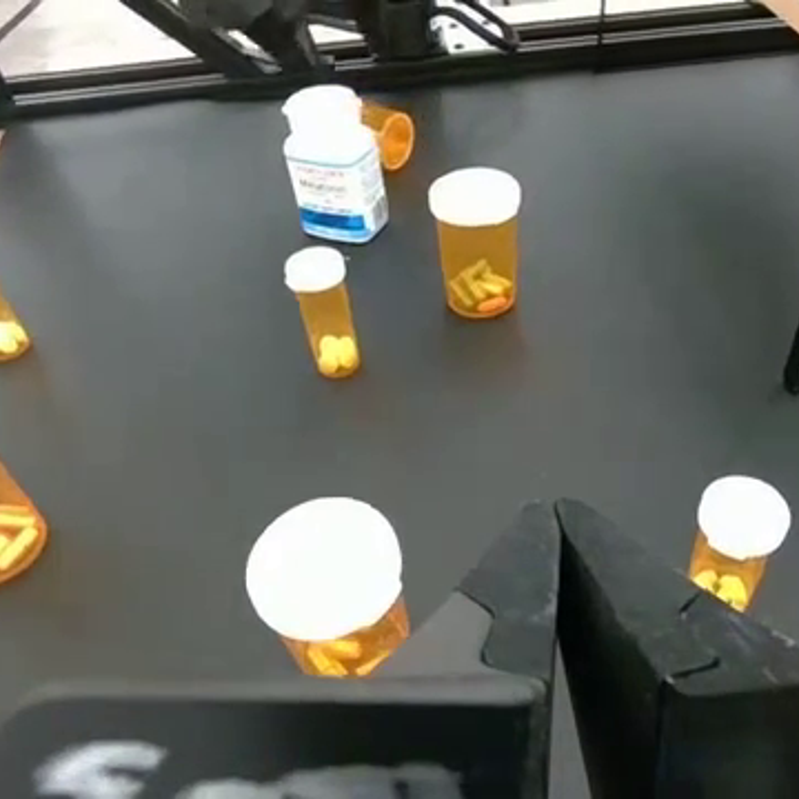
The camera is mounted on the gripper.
**Question:** Do we move right or left to line up with the white bottle?
**Answer:** left

**Question:** Is the cap at <327, 558> inside 7 centimetres of the manipulator's finger tips?
**Answer:** no

